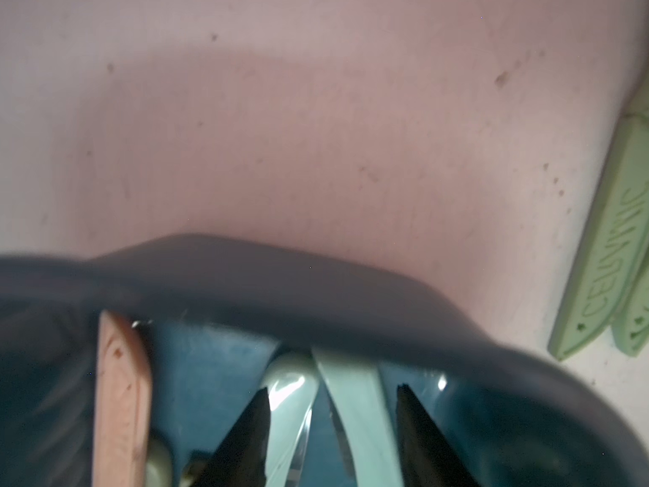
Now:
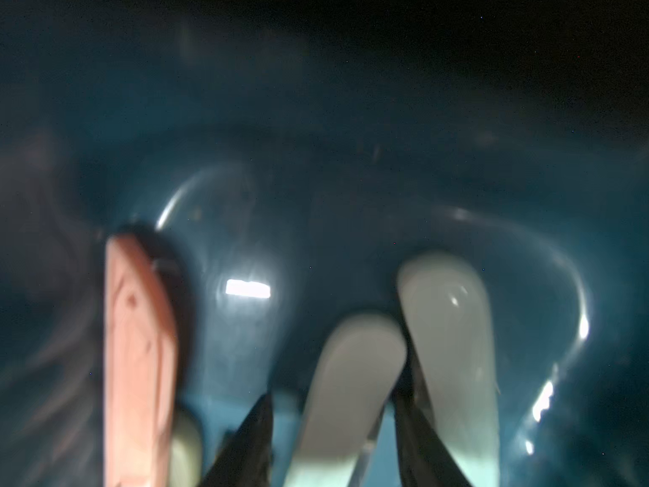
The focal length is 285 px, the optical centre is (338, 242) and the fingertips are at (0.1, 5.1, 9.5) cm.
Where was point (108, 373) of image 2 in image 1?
[97, 408]
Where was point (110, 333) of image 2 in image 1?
[100, 378]
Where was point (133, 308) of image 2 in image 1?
[118, 358]
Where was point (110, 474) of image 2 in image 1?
out of view
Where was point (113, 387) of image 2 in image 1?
[101, 419]
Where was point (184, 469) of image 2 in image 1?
[156, 484]
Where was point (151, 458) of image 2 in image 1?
[130, 474]
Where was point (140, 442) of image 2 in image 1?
[122, 461]
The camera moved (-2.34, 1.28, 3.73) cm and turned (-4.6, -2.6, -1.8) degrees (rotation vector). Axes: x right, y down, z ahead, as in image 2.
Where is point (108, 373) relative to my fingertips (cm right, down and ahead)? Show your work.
Same point in image 1: (97, 408)
Lens distortion: small, but non-square pixels can throw off triangulation
Estimated depth ≈ 8.2 cm
Right of the camera ≈ -6.6 cm
Down from the camera ≈ 3.5 cm
From the fingertips = (right, down, depth) − fingertips = (-6.6, 3.5, 8.2) − (0.1, 5.1, 9.5) = (-6.7, -1.6, -1.3) cm
Would closing now pinch that exact spot? no
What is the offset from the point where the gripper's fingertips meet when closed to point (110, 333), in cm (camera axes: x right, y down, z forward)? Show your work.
Same point in image 1: (100, 378)
Lens distortion: small, but non-square pixels can throw off triangulation
Estimated depth ≈ 7.7 cm
Right of the camera ≈ -6.2 cm
Down from the camera ≈ 2.3 cm
From the fingertips = (right, down, depth) − fingertips = (-6.2, 2.3, 7.7) − (0.1, 5.1, 9.5) = (-6.3, -2.8, -1.8) cm
Would closing now pinch that exact spot? no
